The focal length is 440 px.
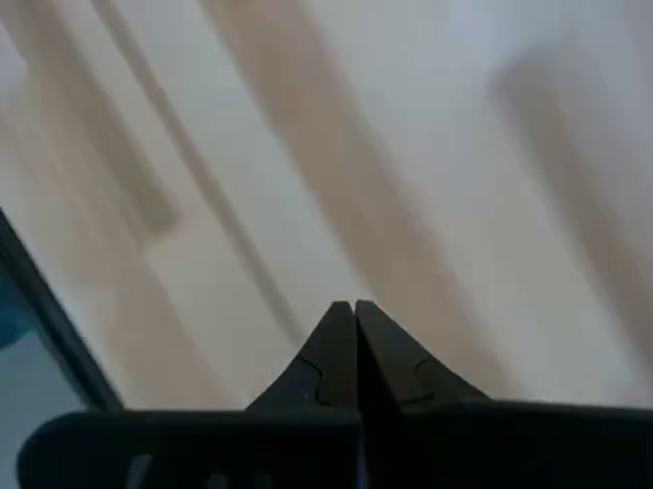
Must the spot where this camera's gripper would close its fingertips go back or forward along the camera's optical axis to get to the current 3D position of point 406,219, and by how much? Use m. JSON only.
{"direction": "forward", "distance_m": 0.089}

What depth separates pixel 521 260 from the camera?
0.20m

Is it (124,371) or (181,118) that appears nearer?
(181,118)

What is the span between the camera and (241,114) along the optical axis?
196 mm

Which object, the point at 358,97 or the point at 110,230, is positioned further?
the point at 110,230

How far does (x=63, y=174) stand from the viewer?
0.685 ft

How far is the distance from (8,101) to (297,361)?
8.55 inches

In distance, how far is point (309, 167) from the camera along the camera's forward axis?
198 mm

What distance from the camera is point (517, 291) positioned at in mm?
199

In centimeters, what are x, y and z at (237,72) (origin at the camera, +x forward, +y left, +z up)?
(19.3, 3.9, 7.6)

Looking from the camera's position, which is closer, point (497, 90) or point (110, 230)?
point (497, 90)

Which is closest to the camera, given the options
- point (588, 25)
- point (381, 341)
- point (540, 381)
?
point (381, 341)

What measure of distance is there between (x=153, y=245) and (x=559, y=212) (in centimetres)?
18.4

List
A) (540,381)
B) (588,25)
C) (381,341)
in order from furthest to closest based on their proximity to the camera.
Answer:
1. (540,381)
2. (588,25)
3. (381,341)

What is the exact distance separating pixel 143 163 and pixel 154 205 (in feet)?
0.07

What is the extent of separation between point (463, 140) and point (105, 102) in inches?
6.39

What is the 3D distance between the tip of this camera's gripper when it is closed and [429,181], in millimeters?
105

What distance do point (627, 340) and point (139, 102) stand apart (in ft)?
0.80

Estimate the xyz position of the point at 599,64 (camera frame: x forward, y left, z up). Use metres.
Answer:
(0.181, -0.108, 0.072)

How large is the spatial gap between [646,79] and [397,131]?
0.323 feet

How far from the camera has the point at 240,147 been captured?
7.83 inches

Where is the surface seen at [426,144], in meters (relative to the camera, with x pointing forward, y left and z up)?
(0.192, -0.042, 0.043)

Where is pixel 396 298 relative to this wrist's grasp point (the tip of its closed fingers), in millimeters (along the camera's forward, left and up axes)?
(95, -26, -5)

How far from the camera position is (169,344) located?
0.22 meters

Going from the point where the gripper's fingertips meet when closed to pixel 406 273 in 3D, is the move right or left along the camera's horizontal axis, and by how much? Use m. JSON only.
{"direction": "right", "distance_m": 0.030}

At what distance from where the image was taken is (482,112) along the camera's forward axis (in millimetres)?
188

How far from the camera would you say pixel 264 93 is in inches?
7.63
